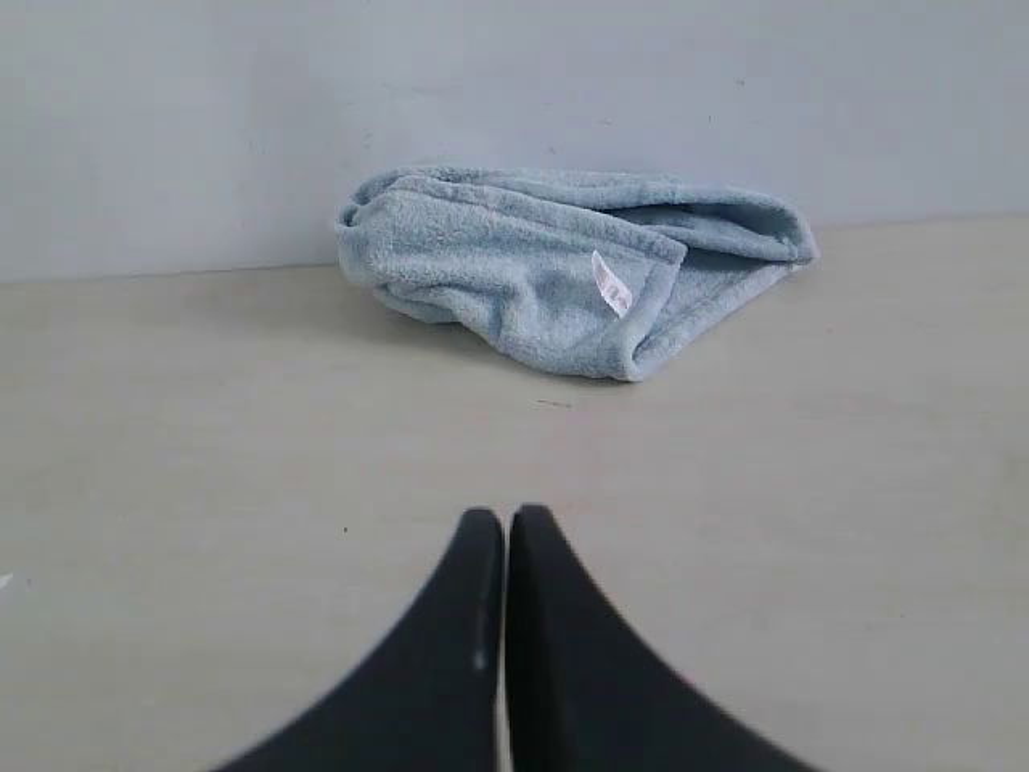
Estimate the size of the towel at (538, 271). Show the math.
Physical span ≈ 32.3 cm
Edge pixels: (339, 260), (771, 285)
Apparent span = √((771 - 339)² + (285 - 260)²) = 433 px
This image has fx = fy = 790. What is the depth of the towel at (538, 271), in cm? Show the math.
Distance = focal length · physical span / apparent span = 790 · 32.3 / 433 = 58.9 cm
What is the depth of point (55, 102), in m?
0.716
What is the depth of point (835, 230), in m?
0.638
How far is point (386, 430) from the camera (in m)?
0.498
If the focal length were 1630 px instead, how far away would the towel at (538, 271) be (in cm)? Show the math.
Distance = focal length · physical span / apparent span = 1630 · 32.3 / 433 = 121.6 cm
